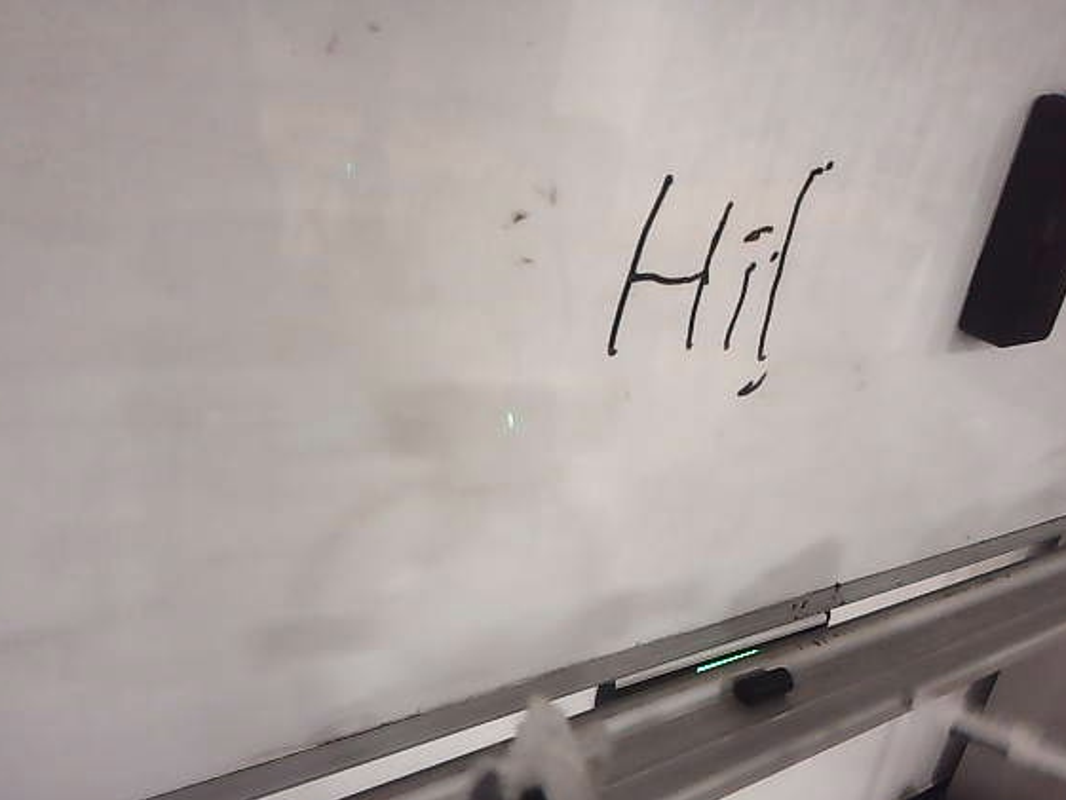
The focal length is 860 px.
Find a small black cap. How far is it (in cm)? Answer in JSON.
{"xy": [762, 686], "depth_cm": 50.2}
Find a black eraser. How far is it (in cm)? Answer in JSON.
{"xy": [1047, 219], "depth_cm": 44.4}
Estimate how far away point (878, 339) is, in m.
0.451
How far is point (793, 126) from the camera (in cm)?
34.9
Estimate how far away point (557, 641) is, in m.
0.428
